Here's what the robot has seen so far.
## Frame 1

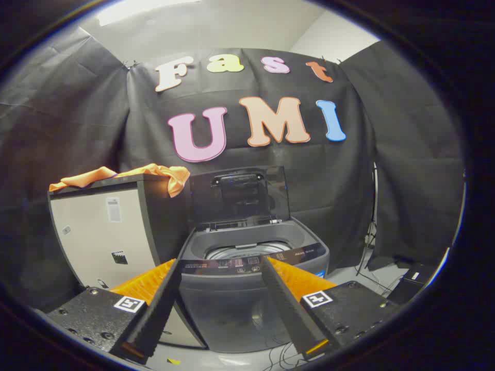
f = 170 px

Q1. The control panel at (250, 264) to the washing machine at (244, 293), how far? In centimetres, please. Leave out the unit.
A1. 8.0

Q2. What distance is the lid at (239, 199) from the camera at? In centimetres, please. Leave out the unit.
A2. 60.9

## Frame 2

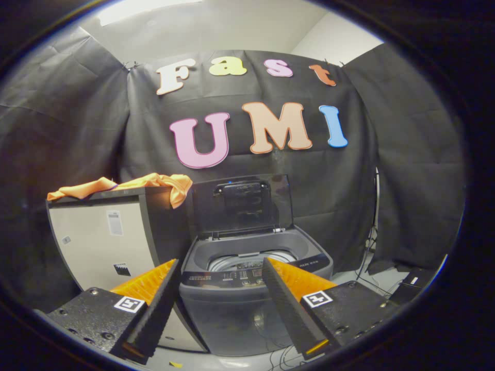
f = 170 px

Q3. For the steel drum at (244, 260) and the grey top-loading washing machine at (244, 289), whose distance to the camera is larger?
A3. steel drum

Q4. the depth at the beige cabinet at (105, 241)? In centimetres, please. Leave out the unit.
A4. 24.6

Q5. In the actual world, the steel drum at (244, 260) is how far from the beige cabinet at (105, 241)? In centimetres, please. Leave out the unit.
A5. 44.8

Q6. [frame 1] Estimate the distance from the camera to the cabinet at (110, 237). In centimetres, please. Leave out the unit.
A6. 26.2

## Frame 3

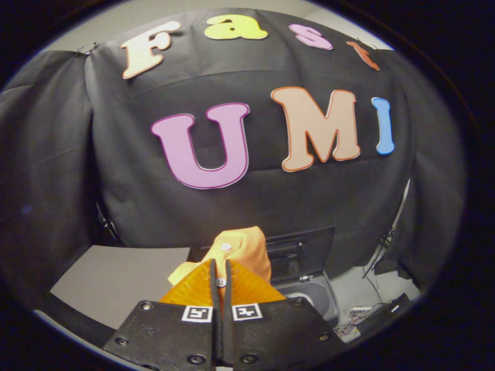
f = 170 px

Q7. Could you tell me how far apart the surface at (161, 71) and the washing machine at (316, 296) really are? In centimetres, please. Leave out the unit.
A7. 100.9

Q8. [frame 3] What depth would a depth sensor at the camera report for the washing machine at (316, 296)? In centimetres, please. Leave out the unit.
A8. 38.7

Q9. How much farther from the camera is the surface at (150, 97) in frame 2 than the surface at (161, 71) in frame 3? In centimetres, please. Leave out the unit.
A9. 39.5

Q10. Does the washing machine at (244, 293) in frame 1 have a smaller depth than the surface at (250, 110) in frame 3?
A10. yes

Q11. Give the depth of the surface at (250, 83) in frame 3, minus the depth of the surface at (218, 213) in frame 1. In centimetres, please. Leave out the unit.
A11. -15.1

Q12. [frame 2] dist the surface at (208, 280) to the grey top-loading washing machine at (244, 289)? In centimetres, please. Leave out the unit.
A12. 8.7

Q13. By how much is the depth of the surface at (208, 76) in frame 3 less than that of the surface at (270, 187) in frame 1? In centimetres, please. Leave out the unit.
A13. 18.4

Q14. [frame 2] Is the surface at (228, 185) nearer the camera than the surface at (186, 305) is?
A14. no

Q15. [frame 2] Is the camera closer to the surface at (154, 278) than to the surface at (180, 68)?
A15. yes

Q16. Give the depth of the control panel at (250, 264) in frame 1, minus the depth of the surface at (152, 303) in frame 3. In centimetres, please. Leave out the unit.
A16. 27.9

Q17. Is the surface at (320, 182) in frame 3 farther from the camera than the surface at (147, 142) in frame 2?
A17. no

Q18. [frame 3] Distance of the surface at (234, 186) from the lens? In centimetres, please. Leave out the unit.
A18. 59.4

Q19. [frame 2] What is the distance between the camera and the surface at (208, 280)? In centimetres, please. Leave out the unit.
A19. 30.6

